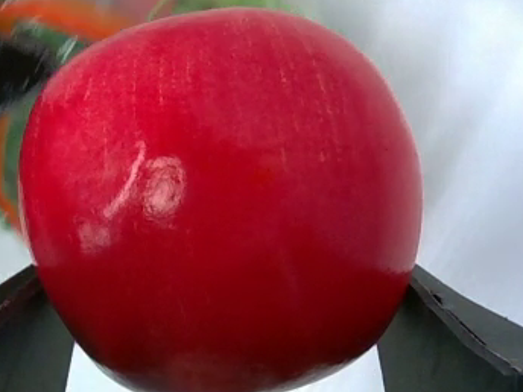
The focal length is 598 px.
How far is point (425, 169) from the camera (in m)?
0.29
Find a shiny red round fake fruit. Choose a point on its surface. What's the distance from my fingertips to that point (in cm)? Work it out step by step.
Where the fingertips would meet: at (226, 261), depth ≈ 14.9 cm
Shiny red round fake fruit: at (227, 198), depth ≈ 9.2 cm
Ahead = object depth − fingertip depth = 9.2 − 14.9 = -5.7 cm
Right of the fingertips ≈ 0.1 cm
Down from the fingertips ≈ -1.7 cm
Total distance = √(ahead² + right² + down²) = √((-5.7)² + 0.1² + (-1.7)²) = 5.9 cm
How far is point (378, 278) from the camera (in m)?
0.10
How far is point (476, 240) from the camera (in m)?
0.28
